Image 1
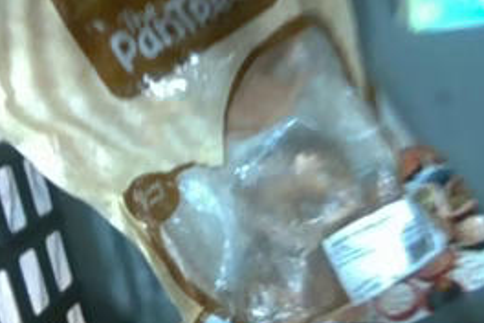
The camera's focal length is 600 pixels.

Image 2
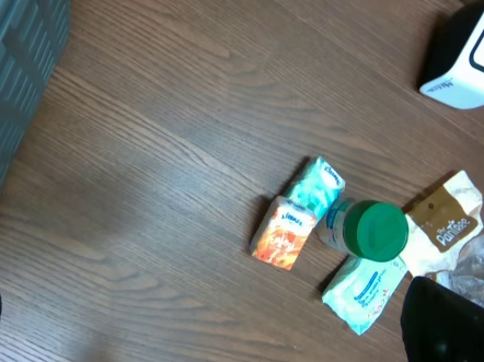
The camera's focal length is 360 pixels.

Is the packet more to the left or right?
Right.
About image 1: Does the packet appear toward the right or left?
Left.
